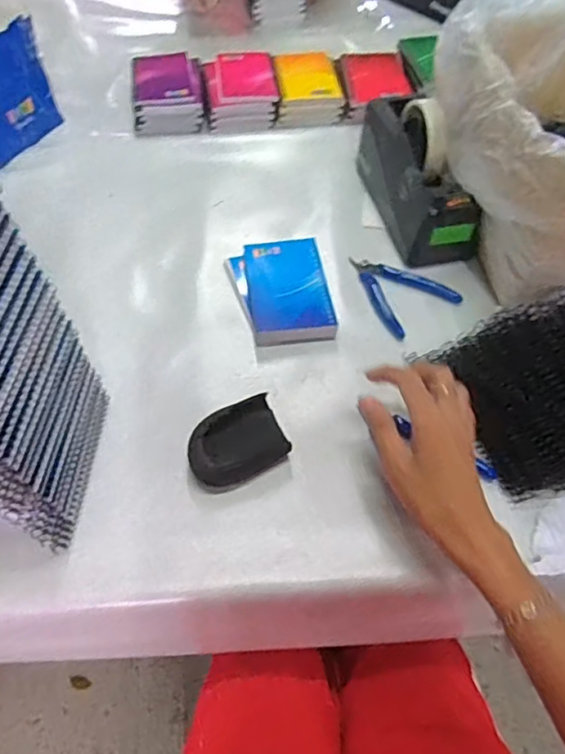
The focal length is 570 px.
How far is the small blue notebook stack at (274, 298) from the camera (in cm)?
61.5
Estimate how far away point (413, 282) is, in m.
0.620
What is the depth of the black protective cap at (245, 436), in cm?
50.6
